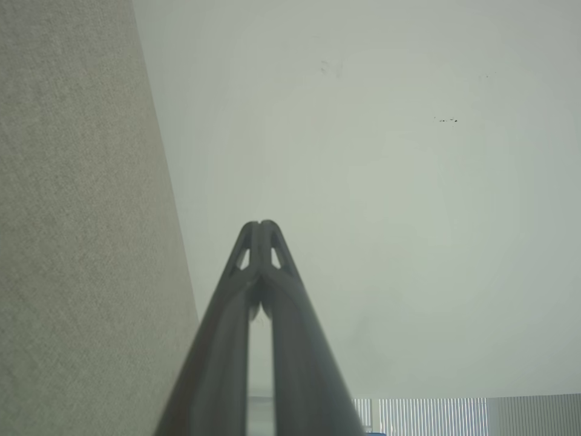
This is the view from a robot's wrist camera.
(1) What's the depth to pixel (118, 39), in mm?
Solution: 252 mm
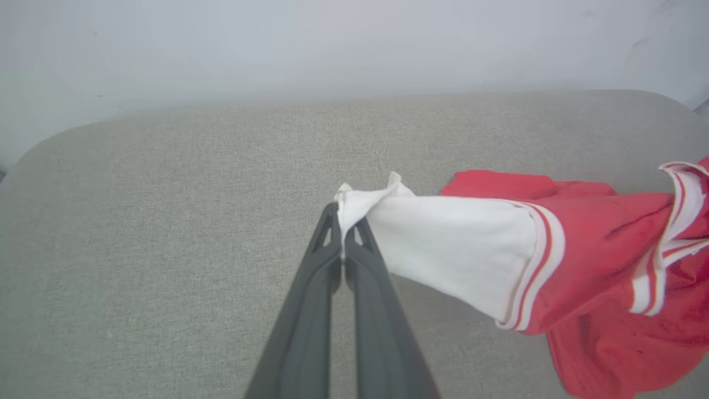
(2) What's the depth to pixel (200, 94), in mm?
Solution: 498 mm
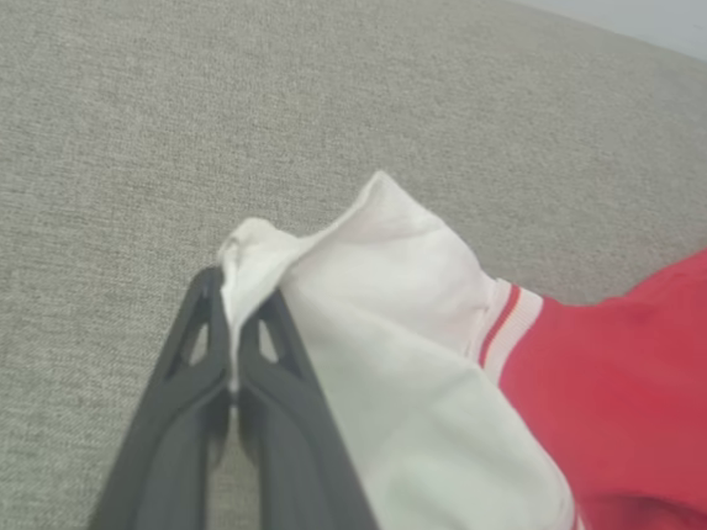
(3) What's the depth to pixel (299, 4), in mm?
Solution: 332 mm
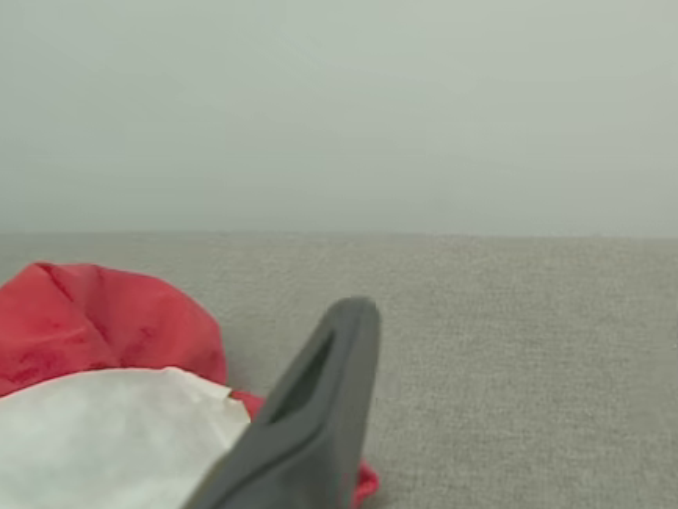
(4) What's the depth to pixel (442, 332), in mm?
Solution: 389 mm
